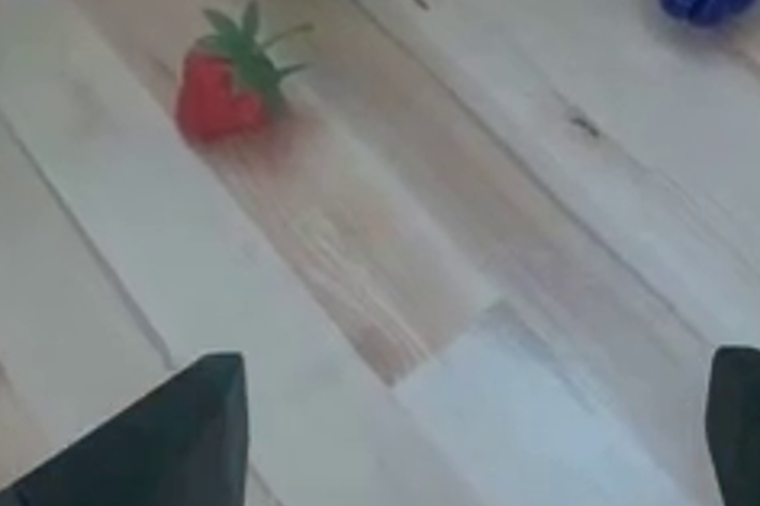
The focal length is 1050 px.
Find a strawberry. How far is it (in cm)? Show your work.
Pixel: (230, 95)
Endpoints: (209, 140), (260, 22)
Size in pixels = sqrt((260 - 209)^2 + (140 - 22)^2) = 129 px
True size ≈ 4.2 cm
Depth = focal length * true size / size in pixels = 1050 * 4.2 / 129 = 34.2 cm
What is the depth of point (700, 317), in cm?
30.4
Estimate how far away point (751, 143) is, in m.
0.328
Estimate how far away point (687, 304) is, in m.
0.306
